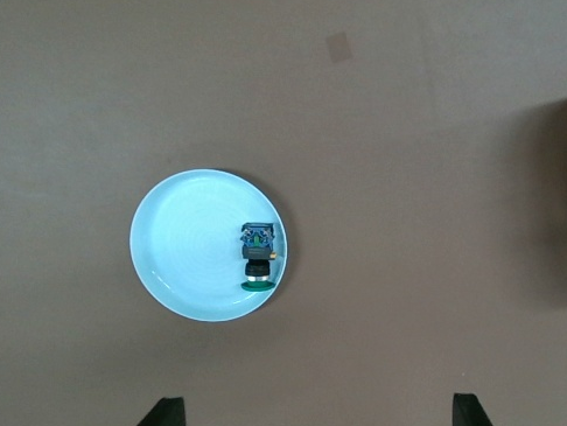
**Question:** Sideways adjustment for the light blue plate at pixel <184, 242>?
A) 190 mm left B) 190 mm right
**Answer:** A)

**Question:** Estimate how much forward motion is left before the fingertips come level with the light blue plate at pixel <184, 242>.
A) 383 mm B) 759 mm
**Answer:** A)

